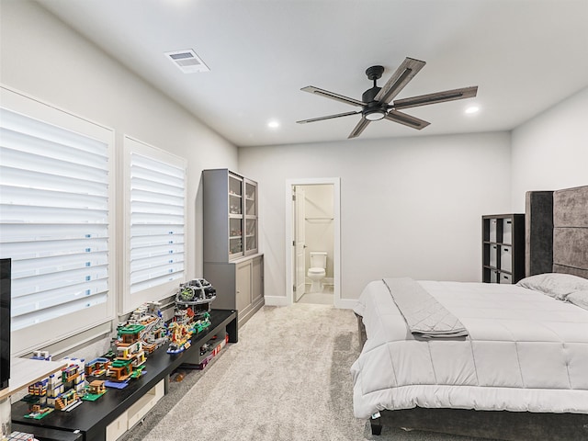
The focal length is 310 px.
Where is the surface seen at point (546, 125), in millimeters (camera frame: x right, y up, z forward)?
(2980, 1124, 3686)

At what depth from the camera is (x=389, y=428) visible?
6.72ft

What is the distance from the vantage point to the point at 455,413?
6.00 feet

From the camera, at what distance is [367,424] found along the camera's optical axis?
6.80 feet

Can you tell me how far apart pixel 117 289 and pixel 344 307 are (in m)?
3.40

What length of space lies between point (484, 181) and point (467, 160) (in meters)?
0.40

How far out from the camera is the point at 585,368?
1761mm

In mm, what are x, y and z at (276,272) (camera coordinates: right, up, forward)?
(-299, -865, 5199)

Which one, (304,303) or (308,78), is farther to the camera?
(304,303)

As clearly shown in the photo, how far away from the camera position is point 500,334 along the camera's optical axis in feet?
6.19

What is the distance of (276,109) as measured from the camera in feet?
11.9

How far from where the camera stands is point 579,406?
170cm

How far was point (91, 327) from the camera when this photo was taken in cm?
223

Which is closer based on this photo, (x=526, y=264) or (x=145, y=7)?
(x=145, y=7)

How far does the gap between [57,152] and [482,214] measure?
5038 millimetres

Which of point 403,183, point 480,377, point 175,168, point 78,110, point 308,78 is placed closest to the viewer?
point 480,377

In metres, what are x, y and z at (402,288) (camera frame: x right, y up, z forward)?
(1.01, -0.63, 2.90)

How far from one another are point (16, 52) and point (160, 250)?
1818mm

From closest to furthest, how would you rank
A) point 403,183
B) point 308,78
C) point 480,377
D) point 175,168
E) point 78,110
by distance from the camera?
point 480,377
point 78,110
point 308,78
point 175,168
point 403,183

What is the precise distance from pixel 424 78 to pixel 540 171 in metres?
2.18

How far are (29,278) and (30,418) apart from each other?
0.73 m

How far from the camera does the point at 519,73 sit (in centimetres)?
277
